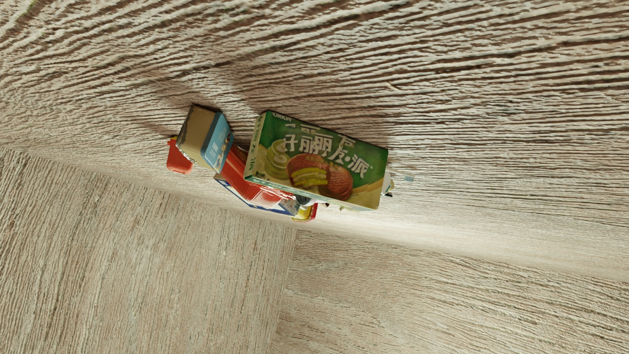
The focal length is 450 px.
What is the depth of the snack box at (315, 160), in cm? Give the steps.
Edge pixels: (250, 143), (383, 180)
Actual size ≈ 23.8 cm
Size in pixels = √((383 − 250)² + (180 − 143)²) = 138 px
Depth = focal length × actual size / size in pixels = 450 × 23.8 / 138 = 77.6 cm
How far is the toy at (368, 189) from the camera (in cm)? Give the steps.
Edge pixels: (340, 210), (392, 185)
Actual size ≈ 13.8 cm
Size in pixels = √((392 − 340)² + (210 − 185)²) = 58 px
Depth = focal length × actual size / size in pixels = 450 × 13.8 / 58 = 107.1 cm
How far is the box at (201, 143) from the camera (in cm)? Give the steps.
Edge pixels: (220, 112), (199, 165)
Actual size ≈ 10.7 cm
Size in pixels = √((220 − 199)² + (165 − 112)²) = 57 px
Depth = focal length × actual size / size in pixels = 450 × 10.7 / 57 = 84.5 cm
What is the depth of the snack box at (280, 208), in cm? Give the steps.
Edge pixels: (213, 177), (300, 206)
Actual size ≈ 25.3 cm
Size in pixels = √((300 − 213)² + (206 − 177)²) = 92 px
Depth = focal length × actual size / size in pixels = 450 × 25.3 / 92 = 123.8 cm
